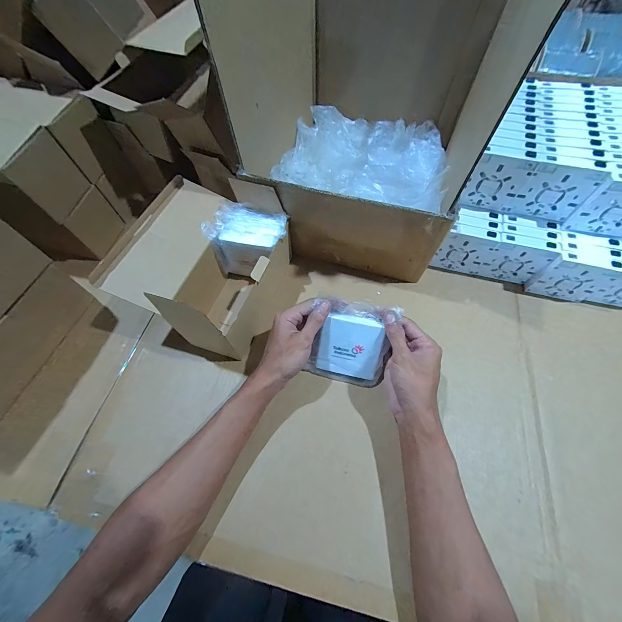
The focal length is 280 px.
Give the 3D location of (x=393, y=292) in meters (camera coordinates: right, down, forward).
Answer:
(0.141, -0.032, 0.482)

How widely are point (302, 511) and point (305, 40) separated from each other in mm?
686

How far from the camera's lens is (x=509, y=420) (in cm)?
38.9

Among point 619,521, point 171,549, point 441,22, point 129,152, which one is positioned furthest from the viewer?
point 129,152

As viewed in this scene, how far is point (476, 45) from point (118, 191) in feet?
2.124

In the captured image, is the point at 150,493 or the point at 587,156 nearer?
the point at 150,493

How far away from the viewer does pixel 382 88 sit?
51.0cm

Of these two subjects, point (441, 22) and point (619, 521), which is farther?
point (441, 22)

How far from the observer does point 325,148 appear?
0.509 meters

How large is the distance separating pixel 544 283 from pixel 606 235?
0.103 metres

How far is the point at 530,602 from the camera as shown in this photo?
0.300 meters

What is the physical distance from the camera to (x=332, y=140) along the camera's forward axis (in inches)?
19.24

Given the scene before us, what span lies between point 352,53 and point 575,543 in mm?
762

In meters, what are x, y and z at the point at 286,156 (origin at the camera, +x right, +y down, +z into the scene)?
(-0.044, -0.274, 0.497)

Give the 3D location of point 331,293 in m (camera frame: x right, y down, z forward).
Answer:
(0.035, -0.030, 0.480)

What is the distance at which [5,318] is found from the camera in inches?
14.02

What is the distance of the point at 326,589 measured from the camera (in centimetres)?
30.4

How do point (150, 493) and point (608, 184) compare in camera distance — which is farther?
point (608, 184)

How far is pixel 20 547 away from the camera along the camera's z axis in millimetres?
890

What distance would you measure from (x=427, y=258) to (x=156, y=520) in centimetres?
46.8

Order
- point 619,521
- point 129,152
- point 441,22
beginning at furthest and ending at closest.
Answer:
point 129,152, point 441,22, point 619,521

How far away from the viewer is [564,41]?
1745mm

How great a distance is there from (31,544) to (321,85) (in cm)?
153.0
